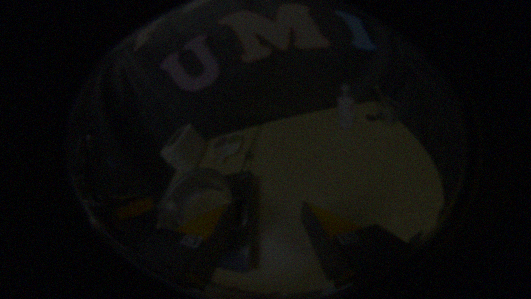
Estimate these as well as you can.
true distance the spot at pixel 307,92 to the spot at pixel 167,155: 70 centimeters.
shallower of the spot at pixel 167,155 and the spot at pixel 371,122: The spot at pixel 371,122.
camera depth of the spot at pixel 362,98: 49 centimeters.
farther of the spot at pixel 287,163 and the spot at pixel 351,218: The spot at pixel 287,163.
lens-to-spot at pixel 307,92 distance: 49 centimeters.
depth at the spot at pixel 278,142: 53 centimeters.
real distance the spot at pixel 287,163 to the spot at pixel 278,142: 13 centimeters.
